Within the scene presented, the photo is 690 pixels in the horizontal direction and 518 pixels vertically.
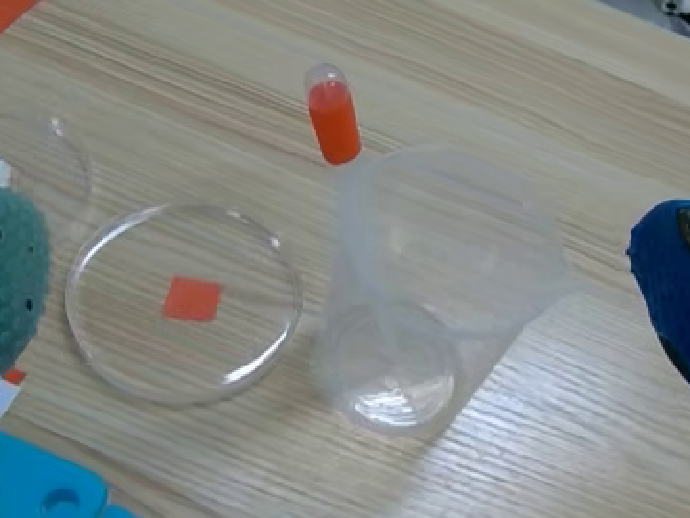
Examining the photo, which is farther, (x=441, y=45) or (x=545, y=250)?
(x=441, y=45)

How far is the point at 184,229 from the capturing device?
1.105ft

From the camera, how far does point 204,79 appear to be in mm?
388

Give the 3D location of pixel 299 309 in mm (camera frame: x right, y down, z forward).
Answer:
(-18, 21, 324)

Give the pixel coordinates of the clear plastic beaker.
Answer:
[460, 244]

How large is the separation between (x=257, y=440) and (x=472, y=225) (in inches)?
4.56

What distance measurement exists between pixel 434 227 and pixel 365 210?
1.03 inches

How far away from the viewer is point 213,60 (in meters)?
0.40

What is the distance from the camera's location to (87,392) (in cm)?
29.1

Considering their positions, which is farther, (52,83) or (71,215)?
(52,83)

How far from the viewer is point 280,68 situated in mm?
404

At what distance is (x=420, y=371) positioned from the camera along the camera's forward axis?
252 mm

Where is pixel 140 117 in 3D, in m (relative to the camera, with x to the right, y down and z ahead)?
(-0.098, -0.068, 0.367)

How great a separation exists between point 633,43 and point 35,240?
0.46 metres

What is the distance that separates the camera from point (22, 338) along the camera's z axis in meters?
0.11

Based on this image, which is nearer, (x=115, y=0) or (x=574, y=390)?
(x=574, y=390)

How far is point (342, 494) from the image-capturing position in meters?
0.29

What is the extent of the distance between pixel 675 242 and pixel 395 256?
145 mm
